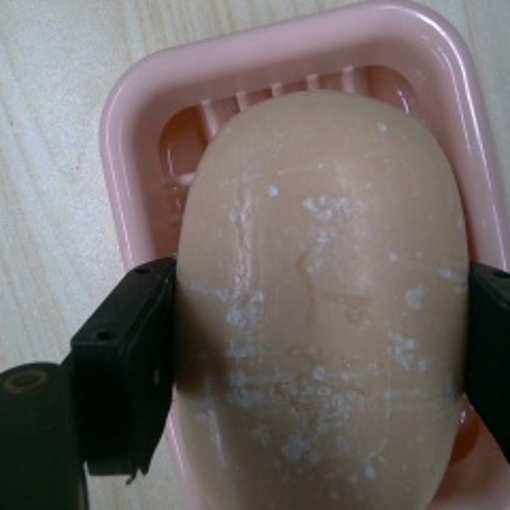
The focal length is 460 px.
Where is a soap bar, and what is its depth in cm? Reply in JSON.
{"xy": [321, 311], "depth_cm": 6.8}
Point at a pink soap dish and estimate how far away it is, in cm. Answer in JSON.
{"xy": [381, 49], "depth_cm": 9.5}
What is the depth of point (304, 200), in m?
0.07
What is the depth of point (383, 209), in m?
0.07
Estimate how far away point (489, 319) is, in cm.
7.5
